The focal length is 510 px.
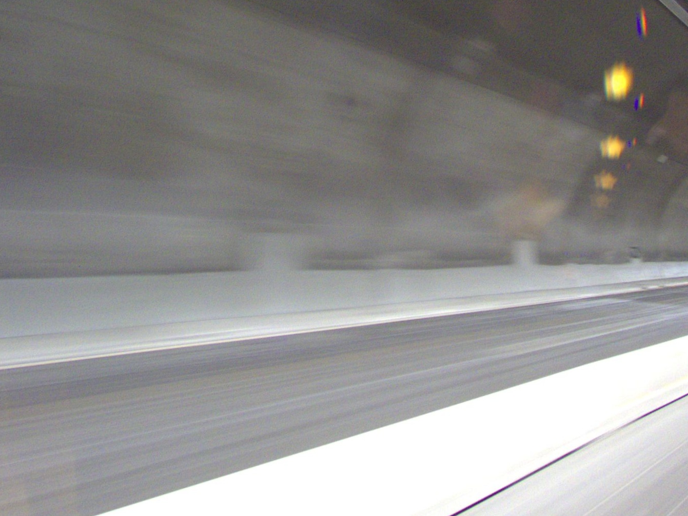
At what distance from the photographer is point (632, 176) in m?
20.9

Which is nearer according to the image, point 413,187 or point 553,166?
point 413,187

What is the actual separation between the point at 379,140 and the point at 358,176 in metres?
0.97

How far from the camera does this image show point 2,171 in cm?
775

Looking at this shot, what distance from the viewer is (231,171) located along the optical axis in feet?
33.1

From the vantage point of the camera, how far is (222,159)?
390 inches

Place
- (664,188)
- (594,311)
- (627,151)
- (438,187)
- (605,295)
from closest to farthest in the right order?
(594,311) < (438,187) < (605,295) < (627,151) < (664,188)

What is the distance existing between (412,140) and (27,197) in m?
8.36

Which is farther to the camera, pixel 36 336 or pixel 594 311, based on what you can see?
pixel 594 311

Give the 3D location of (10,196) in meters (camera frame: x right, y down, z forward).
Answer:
(-5.11, -0.91, 7.87)

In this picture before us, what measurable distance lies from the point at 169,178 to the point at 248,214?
68.9 inches

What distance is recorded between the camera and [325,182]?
1159 centimetres

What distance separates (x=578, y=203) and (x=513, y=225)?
4.31m

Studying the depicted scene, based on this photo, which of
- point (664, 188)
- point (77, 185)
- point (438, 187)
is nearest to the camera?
point (77, 185)

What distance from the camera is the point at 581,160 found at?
17.8 m

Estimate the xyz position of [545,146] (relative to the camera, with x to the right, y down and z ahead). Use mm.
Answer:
(6420, -3406, 16049)

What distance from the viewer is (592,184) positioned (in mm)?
19348

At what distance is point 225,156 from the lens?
9.93 meters

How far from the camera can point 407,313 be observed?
1129 centimetres

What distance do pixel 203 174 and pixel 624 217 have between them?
19615 millimetres

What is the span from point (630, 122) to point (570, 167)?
2662 millimetres

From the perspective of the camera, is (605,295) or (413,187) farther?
(605,295)

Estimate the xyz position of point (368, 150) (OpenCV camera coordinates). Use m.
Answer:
(0.58, -2.44, 11.99)
